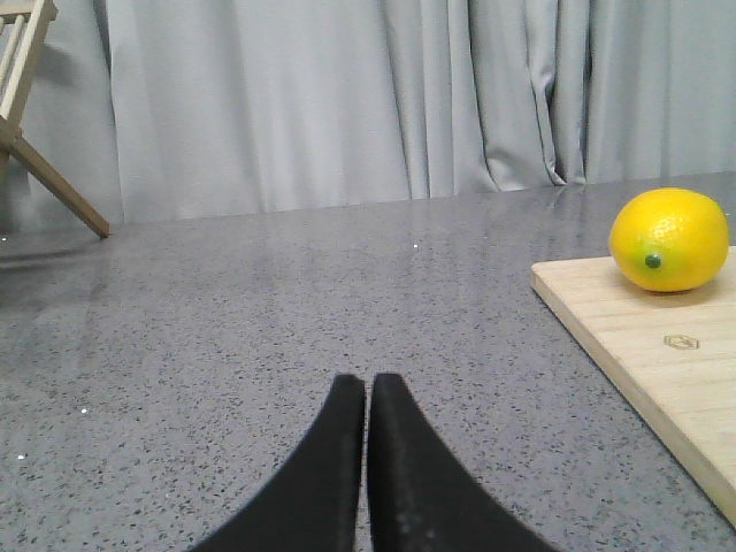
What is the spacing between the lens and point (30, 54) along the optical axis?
22.47 inches

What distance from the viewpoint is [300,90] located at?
71.3 centimetres

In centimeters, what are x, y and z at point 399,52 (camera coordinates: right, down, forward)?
(3.9, -25.2, 71.5)

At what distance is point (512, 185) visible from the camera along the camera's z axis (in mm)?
764

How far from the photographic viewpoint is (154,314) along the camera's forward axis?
0.453 meters

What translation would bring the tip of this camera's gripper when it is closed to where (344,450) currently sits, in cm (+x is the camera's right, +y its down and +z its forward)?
(-0.3, -0.4, -3.3)

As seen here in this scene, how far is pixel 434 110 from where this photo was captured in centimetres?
71.8

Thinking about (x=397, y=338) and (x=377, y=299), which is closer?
(x=397, y=338)

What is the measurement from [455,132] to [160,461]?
55.6cm

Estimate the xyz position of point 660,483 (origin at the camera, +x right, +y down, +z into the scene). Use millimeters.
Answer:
(120, 95, 236)

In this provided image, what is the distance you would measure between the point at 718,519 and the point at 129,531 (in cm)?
23.2

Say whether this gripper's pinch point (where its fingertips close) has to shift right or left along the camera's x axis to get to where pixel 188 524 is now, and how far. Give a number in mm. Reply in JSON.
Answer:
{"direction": "left", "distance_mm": 74}

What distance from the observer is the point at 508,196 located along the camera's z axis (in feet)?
2.373

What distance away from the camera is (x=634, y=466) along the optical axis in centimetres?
24.6

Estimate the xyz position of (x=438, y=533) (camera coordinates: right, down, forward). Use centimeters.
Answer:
(0.8, 3.2, 6.4)

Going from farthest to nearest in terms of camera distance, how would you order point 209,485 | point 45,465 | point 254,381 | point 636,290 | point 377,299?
point 377,299
point 636,290
point 254,381
point 45,465
point 209,485

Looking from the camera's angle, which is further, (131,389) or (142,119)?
(142,119)

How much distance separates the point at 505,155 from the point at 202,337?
49.4 centimetres

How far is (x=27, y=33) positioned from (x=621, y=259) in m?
0.591

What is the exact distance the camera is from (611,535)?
0.214m

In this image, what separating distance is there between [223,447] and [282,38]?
0.543 meters

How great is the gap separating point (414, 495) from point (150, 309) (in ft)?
1.412

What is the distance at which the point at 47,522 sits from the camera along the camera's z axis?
24.5 cm

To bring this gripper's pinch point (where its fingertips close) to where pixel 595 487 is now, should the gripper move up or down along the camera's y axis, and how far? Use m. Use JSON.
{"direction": "down", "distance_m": 0.064}

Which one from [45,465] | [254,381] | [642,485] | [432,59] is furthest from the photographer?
[432,59]

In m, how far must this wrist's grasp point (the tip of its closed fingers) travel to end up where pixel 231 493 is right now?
0.165

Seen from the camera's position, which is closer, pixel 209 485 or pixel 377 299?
pixel 209 485
